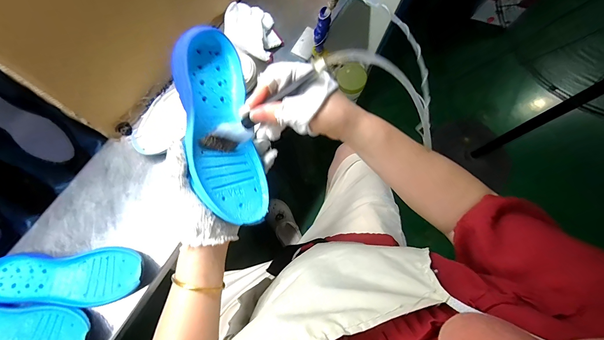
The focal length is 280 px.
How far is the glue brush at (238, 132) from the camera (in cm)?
31.0
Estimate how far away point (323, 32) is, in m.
0.540
